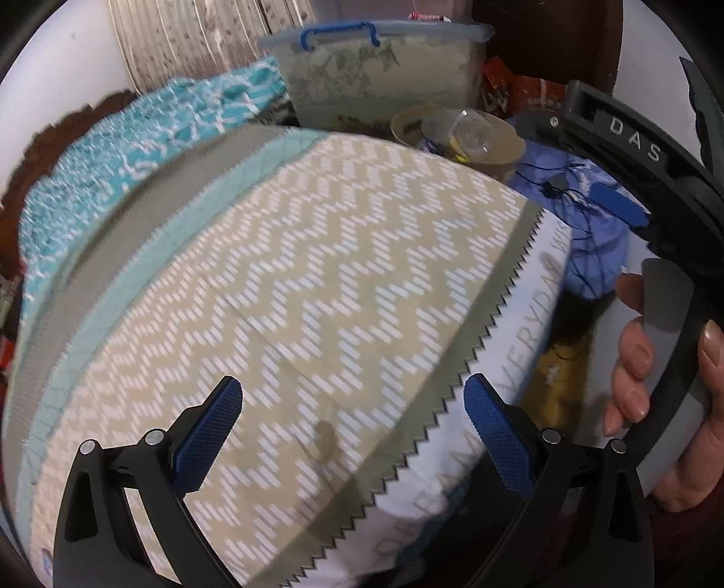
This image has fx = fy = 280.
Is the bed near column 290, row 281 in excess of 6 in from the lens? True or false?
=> True.
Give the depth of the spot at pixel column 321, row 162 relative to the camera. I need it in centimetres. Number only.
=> 30.4
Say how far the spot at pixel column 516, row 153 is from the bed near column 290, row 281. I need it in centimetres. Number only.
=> 39.5
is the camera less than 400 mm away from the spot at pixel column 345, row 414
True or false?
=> True.
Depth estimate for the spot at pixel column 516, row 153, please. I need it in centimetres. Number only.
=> 33.7
